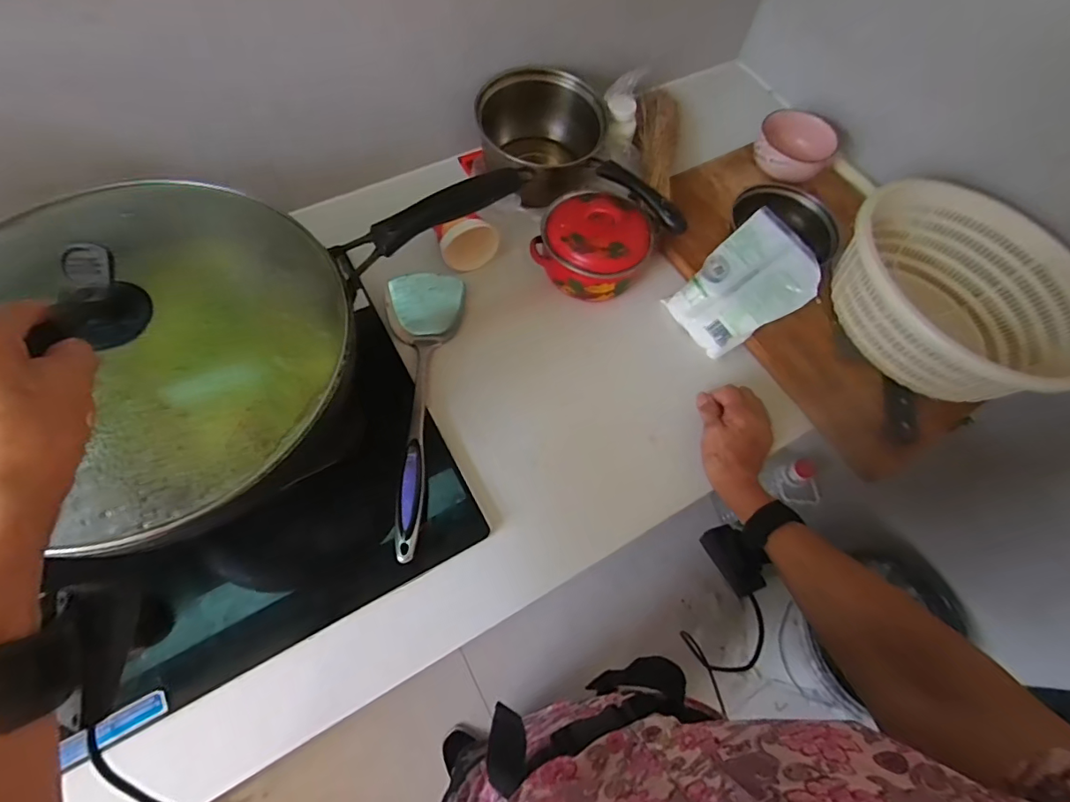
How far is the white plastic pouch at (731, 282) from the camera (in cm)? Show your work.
Edges: (692, 339), (800, 239)
Real span ≈ 17.7 cm
Span in the image = √((800 − 692)² + (339 − 239)²) = 147 px
Focal length ≈ 500 px
Depth = focal length × real span ÷ span in the image = 500 × 17.7 ÷ 147 = 60.2 cm
